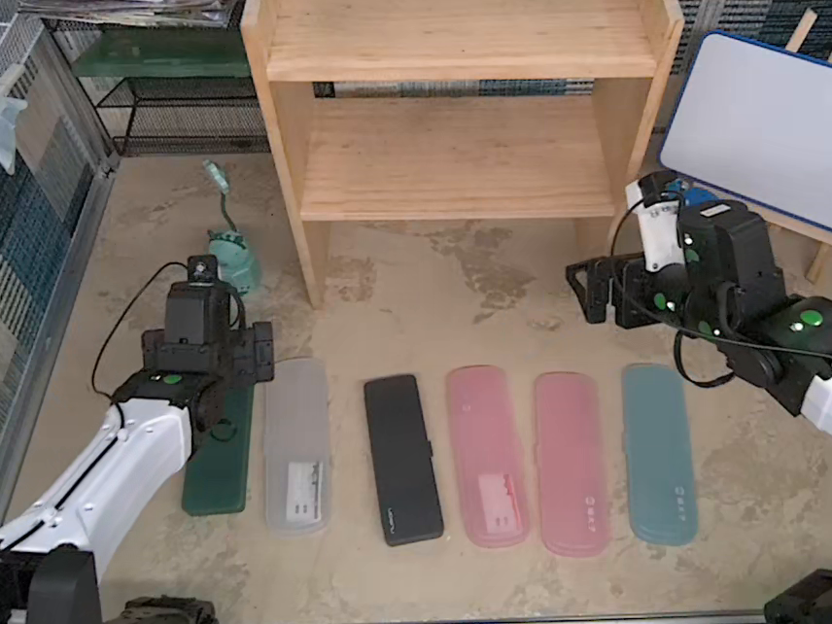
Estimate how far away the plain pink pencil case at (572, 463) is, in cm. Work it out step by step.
Edge pixels: (566, 368), (578, 558)
Physical size ≈ 23.0 cm
Size in the image = √((578 − 566)² + (558 − 368)²) = 190 px
Focal length ≈ 740 px
Distance = focal length × physical size / size in the image = 740 × 23.0 / 190 = 89.6 cm
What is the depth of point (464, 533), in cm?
84.7
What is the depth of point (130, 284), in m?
1.067
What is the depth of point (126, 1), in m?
0.850
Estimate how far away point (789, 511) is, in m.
0.857
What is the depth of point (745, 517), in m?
0.852
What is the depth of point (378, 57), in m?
0.712
